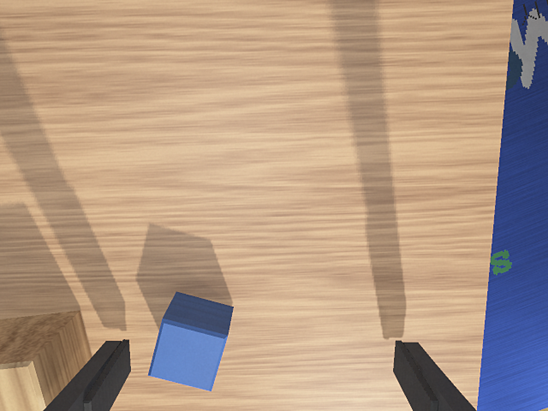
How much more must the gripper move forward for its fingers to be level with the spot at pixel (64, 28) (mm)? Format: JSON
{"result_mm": 5}

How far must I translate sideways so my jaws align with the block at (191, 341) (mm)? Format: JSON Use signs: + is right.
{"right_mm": -24}

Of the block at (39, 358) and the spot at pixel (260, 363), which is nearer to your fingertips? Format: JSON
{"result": "spot at pixel (260, 363)"}

